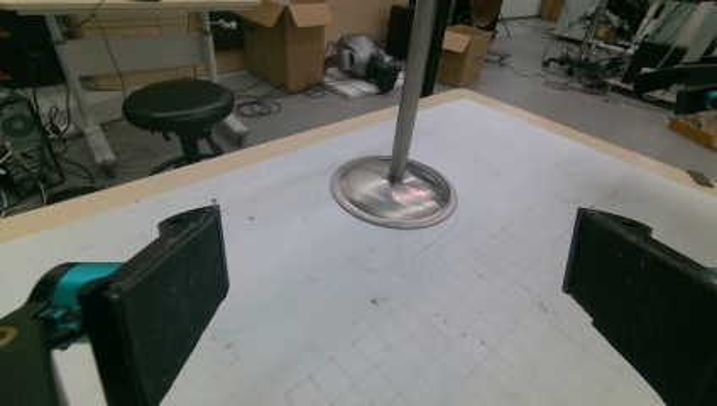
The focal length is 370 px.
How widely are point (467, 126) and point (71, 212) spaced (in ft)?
1.799

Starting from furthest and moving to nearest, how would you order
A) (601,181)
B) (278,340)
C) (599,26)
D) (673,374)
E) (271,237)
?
1. (599,26)
2. (601,181)
3. (271,237)
4. (278,340)
5. (673,374)

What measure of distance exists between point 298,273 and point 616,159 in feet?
1.715

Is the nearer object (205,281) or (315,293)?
(205,281)

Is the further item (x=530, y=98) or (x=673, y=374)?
(x=530, y=98)

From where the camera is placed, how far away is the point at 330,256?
0.343 meters

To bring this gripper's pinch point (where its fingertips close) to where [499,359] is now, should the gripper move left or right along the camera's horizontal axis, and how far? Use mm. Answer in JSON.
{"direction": "right", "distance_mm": 95}

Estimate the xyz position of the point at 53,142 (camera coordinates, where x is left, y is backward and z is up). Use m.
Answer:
(1.389, -1.654, 0.274)

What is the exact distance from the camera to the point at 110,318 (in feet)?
0.180

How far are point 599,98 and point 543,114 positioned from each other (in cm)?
77.6

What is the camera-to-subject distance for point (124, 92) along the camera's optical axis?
7.268 ft

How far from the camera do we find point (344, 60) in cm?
264.1

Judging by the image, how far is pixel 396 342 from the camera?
276 mm

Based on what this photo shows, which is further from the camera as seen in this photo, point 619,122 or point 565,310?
point 619,122

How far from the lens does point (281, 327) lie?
0.279 meters

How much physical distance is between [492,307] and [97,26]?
7.397 feet

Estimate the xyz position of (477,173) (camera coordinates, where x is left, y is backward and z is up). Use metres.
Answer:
(-0.159, -0.491, 0.040)

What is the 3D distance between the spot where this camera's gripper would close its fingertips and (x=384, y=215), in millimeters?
281

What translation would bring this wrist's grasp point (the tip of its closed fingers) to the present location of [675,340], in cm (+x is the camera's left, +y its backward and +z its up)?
(-4.7, 4.8, -1.7)

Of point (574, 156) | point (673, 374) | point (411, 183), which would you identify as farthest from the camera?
point (574, 156)

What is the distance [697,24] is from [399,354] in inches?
148.58

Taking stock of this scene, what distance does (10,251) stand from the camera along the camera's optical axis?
31.5 cm

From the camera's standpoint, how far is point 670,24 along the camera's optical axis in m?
2.860

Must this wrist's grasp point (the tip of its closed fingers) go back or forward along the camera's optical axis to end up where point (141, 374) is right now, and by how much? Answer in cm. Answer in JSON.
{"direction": "back", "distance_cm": 5.5}

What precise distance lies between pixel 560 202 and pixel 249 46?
2554mm

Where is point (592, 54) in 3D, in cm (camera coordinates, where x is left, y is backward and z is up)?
(-226.1, -352.0, 143.3)

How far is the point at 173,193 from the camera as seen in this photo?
1.311 ft
